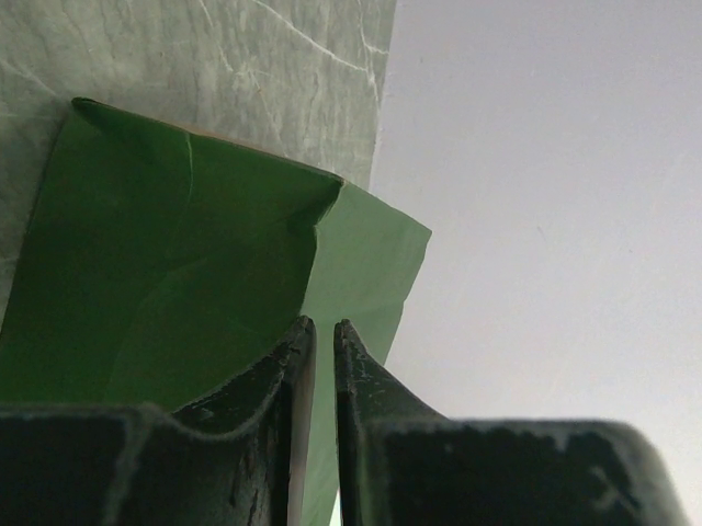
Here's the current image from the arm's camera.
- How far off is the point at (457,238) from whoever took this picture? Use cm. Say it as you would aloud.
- Fifty-nine centimetres
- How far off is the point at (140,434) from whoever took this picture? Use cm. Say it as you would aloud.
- Three centimetres
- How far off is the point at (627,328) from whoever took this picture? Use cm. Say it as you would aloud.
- Fifty-seven centimetres
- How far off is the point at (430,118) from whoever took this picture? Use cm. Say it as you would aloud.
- Fifty-two centimetres
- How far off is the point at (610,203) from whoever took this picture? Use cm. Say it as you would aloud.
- Fifty centimetres
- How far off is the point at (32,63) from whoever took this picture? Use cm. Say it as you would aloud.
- Fifteen centimetres
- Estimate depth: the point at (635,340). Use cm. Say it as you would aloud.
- Fifty-seven centimetres
